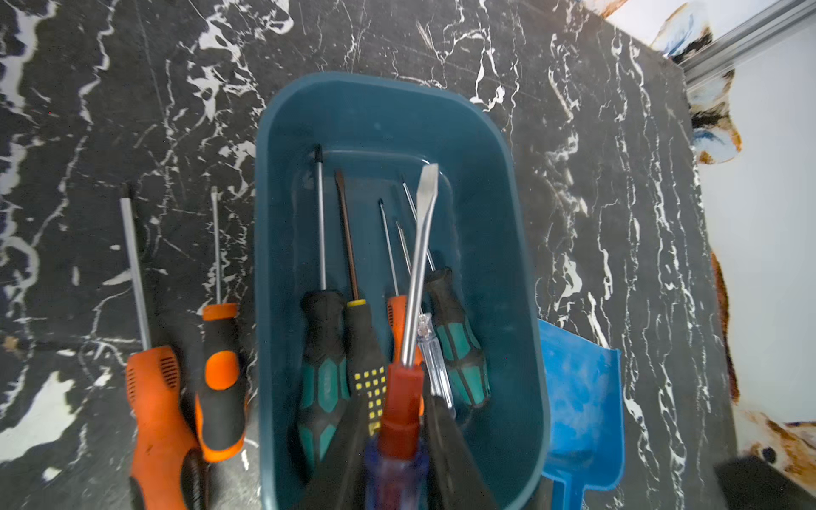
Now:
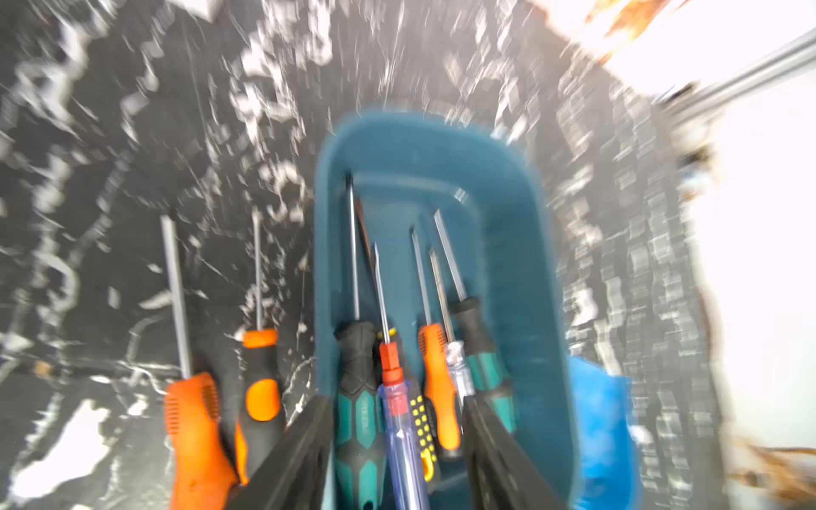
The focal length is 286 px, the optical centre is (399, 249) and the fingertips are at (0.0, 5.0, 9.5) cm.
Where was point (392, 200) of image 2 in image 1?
[362, 173]
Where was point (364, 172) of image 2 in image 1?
[328, 144]
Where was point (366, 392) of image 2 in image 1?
[329, 359]
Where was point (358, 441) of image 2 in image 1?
[320, 407]
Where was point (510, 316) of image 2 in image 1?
[482, 287]
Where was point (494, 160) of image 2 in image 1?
[457, 116]
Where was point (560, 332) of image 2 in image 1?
[530, 299]
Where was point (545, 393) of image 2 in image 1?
[514, 362]
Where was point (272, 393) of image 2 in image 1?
[230, 364]
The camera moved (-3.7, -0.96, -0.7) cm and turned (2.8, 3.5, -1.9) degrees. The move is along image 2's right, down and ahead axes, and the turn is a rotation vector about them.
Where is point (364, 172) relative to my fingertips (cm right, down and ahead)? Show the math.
Match in image 1: (328, 144)
Lens distortion: small
Without the rotation = (328, 144) rotated by (-2.8, -3.5, 1.9) degrees = (314, 155)
Parallax in x = 314 − 364 = -50 px
Pixels from centre = 314 − 399 = -85 px
Depth = (focal length × move right − pixels from centre × move ahead) / parallax = (286 × (-3.7) − (-85) × (-0.7)) / (-50) = (-1058.2 − 59.5) / (-50) = -1117.7 / (-50) = 22.4 cm
Right of the camera ≈ -2.8 cm
Down from the camera ≈ -5.7 cm
Offset = (right, down, depth) − fingertips = (-2.8, -5.7, 22.4) − (0.0, 5.0, 9.5) = (-2.8, -10.7, 12.9) cm
Between the fingers? no
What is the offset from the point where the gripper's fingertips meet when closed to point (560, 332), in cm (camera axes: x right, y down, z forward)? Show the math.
Match in image 1: (530, 299)
Lens distortion: small
Without the rotation = (530, 299) rotated by (-2.8, -3.5, 1.9) degrees = (509, 316)
Parallax in x = 509 − 560 = -51 px
Pixels from centre = 509 − 399 = 110 px
Depth = (focal length × move right − pixels from centre × move ahead) / parallax = (286 × (-3.7) − 110 × (-0.7)) / (-51) = (-1058.2 − (-77)) / (-51) = -981.2 / (-51) = 19.2 cm
Right of the camera ≈ 10.8 cm
Down from the camera ≈ 5.2 cm
Offset = (right, down, depth) − fingertips = (10.8, 5.2, 19.2) − (0.0, 5.0, 9.5) = (10.8, 0.2, 9.7) cm
Between the fingers? no
